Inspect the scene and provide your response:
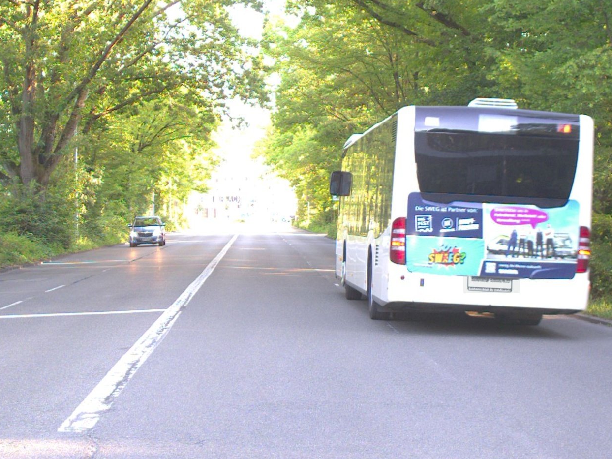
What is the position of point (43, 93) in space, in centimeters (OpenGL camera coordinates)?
(-1021, 525, -6521)

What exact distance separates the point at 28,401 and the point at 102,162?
2527 inches

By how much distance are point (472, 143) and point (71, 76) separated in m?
49.2

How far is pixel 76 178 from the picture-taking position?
72367 millimetres

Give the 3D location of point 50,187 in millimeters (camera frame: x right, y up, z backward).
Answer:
(-10147, 1667, -66705)

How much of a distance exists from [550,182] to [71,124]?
49194 millimetres

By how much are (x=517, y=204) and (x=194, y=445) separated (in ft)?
33.2

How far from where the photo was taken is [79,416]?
1248cm

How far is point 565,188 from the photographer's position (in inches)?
811

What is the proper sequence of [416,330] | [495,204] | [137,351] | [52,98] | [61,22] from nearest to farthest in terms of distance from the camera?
[137,351] < [495,204] < [416,330] < [61,22] < [52,98]

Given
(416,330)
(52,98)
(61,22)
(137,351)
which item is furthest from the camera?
(52,98)

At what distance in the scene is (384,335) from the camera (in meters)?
21.0

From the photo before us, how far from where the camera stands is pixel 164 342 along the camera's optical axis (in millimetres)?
19189

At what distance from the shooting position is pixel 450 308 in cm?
2088

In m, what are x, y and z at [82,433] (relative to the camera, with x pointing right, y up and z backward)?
(-1.52, -1.38, -11.46)

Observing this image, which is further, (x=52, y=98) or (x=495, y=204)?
(x=52, y=98)

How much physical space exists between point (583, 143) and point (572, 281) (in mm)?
1667

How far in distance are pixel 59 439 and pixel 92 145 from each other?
6164 cm

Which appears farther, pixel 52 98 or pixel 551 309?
pixel 52 98

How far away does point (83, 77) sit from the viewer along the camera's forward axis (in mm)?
64683

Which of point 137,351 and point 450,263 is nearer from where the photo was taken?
point 137,351

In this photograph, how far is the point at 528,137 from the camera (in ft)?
67.3

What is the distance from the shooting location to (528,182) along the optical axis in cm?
2052
